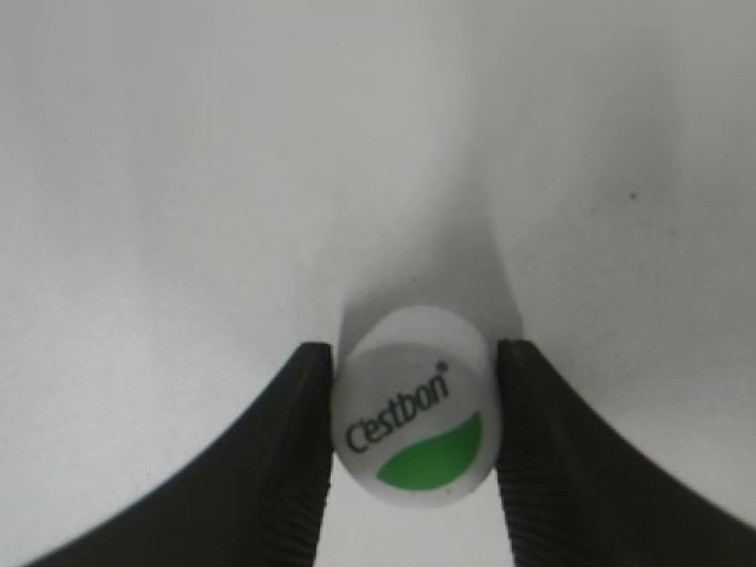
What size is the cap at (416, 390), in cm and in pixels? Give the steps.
Actual size: about 3.4 cm
Opposite edges: (416, 306), (416, 505)
Apparent size = 505 - 306 = 199 px
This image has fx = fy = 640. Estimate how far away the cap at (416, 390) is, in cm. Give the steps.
Distance from the camera = focal length * actual size / apparent size = 640 * 3.4 / 199 = 10.9 cm
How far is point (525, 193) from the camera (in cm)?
10.9
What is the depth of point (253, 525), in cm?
6.6
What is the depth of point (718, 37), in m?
0.10
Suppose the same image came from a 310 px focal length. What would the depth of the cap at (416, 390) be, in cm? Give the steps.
Distance from the camera = focal length * actual size / apparent size = 310 * 3.4 / 199 = 5.3 cm
